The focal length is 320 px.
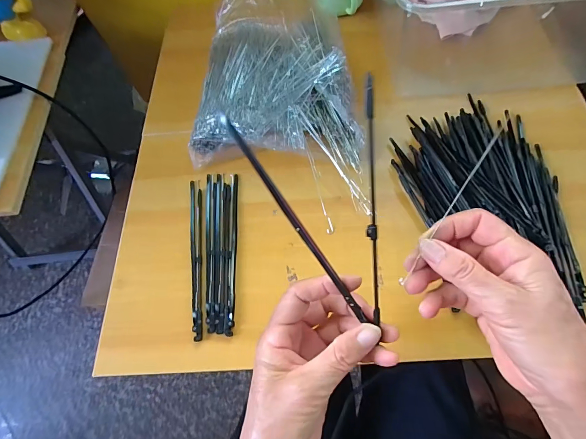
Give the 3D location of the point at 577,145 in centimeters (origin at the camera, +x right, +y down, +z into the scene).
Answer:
(36.7, -9.6, 40.3)

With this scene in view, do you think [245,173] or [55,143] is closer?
[245,173]

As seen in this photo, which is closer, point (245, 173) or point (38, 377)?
point (245, 173)

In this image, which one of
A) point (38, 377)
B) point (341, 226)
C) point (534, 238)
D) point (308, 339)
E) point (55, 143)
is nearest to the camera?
point (308, 339)

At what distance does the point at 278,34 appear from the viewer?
424 mm

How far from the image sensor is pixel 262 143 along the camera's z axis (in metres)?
0.384

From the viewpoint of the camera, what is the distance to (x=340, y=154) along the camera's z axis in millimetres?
382

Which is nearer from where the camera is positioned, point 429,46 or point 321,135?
point 321,135

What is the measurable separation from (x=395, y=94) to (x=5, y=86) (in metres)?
0.568

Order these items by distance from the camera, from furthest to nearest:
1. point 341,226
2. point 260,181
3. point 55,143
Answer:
point 55,143, point 260,181, point 341,226

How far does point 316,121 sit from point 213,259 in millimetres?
204

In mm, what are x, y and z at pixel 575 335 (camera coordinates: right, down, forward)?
(156, 64, 174)

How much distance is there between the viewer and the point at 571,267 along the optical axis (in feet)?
1.026

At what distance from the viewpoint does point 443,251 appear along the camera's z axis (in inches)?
8.53

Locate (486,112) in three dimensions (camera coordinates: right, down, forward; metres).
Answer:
(0.253, -0.140, 0.408)

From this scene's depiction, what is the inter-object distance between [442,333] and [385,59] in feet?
1.199

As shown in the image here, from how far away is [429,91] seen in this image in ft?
1.392

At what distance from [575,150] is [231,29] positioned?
486 millimetres

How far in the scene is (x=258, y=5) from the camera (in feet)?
1.406

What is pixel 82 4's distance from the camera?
554mm

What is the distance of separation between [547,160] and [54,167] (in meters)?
1.277

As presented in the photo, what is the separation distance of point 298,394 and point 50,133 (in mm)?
773

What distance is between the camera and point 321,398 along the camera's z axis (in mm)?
206
